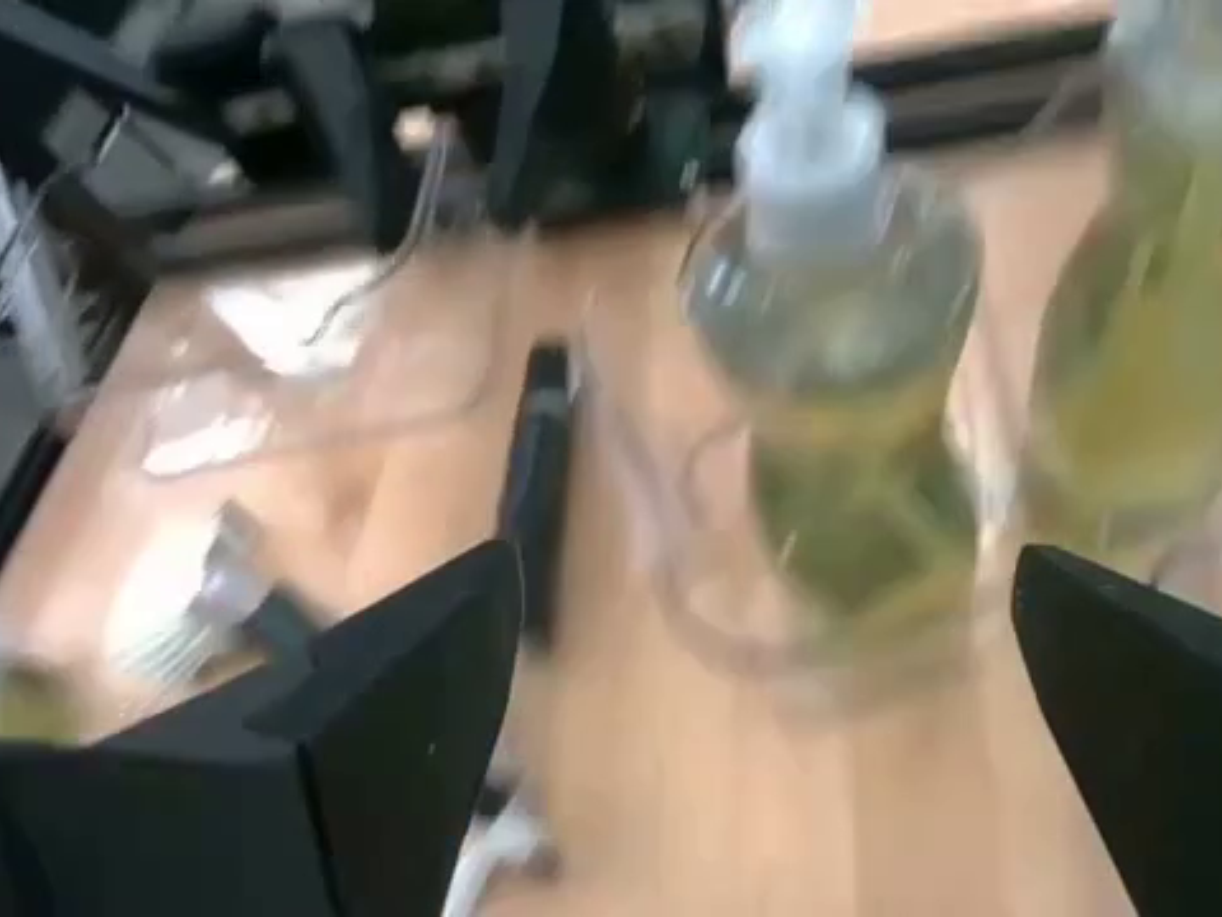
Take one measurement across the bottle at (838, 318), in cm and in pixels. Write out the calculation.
Physical size ≈ 6.5 cm
Opposite edges: (712, 360), (976, 274)
Size in the image = √((976 − 712)² + (360 − 274)²) = 278 px
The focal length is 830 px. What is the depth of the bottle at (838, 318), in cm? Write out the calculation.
Distance = focal length × physical size / size in the image = 830 × 6.5 / 278 = 19.4 cm
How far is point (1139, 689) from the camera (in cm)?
8.1
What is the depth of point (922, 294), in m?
0.186
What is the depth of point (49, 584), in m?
0.461
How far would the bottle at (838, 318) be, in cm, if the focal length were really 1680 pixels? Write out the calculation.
Distance = focal length × physical size / size in the image = 1680 × 6.5 / 278 = 39.3 cm
